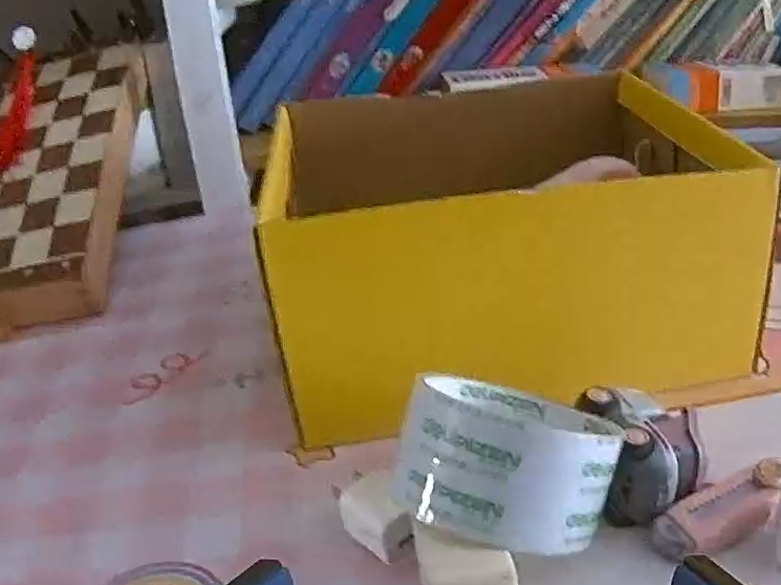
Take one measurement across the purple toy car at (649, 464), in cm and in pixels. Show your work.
Physical size: about 5.3 cm
Endpoints: (632, 392), (662, 514)
Size in pixels = sqrt((662 - 632)^2 + (514 - 392)^2) = 126 px
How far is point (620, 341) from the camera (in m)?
0.37
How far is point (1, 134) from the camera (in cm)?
53.2
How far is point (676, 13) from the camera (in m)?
0.69
